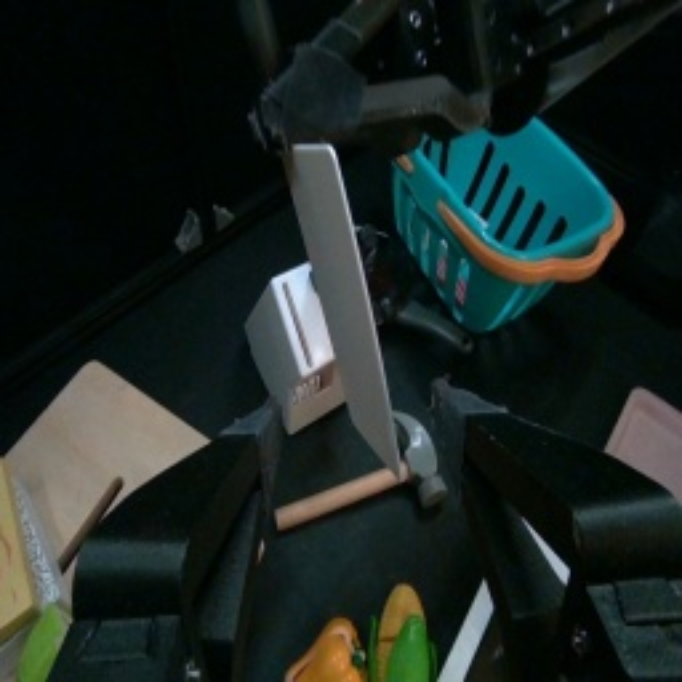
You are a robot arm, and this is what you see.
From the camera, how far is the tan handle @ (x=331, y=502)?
Approx. 343 millimeters.

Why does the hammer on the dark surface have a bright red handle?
Its handle isn't red; it's a plain light wood color.

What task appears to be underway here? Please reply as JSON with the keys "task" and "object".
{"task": "holding or moving a flat panel with a robot arm", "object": "thin pale panel"}

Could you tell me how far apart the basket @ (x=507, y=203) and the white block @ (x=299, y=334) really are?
Approx. 332 millimeters.

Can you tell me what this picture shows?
A robot's view of a dark work surface with a thin pale panel held up by another black arm, surrounded by a teal basket, a hammer, a white slotted block, boards and some toy-like vegetables.

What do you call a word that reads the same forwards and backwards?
A palindrome

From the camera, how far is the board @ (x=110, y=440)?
Approx. 258 millimeters.

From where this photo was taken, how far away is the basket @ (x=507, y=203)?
Approx. 514 millimeters.

